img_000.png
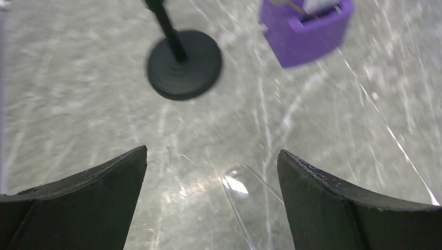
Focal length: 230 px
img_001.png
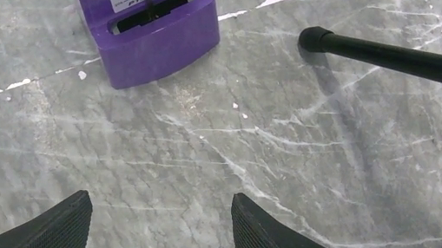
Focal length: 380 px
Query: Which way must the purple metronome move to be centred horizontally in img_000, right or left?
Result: left
